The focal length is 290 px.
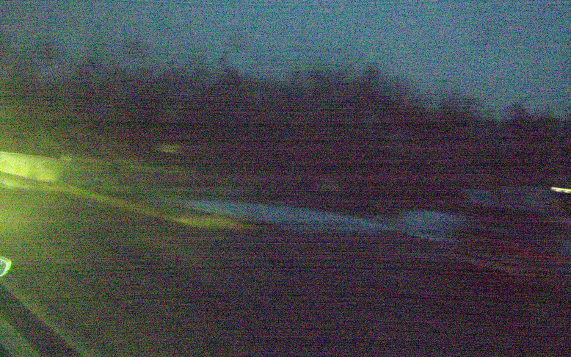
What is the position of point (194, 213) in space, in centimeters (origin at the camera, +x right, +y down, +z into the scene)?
(-246, 70, 777)

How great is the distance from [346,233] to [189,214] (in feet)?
15.1

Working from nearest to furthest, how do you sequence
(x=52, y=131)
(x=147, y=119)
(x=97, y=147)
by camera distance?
(x=97, y=147)
(x=147, y=119)
(x=52, y=131)

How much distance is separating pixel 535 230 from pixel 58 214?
29.8ft

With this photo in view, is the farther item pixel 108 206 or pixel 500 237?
pixel 108 206

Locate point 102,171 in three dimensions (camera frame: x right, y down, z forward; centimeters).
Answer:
(-596, -46, 948)

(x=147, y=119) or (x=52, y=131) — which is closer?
(x=147, y=119)

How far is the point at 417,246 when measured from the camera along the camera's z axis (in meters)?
7.88

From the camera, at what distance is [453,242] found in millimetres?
5151

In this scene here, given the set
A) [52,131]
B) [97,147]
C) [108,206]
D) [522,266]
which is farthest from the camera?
[52,131]

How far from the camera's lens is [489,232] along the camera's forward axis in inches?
190

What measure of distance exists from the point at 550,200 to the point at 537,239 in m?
25.3

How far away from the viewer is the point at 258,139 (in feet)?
43.3

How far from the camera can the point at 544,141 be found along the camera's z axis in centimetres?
3868

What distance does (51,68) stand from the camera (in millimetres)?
9013

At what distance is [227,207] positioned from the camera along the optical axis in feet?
34.6

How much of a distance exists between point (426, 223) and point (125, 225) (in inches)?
501

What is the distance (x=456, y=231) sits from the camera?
17.1 feet

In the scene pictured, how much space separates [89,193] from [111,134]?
2264 mm

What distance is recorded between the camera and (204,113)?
1046 inches

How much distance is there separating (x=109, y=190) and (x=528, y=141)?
1966 inches

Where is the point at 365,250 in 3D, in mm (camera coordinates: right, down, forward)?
(1836, 1438, 6862)

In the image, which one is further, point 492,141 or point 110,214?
point 492,141
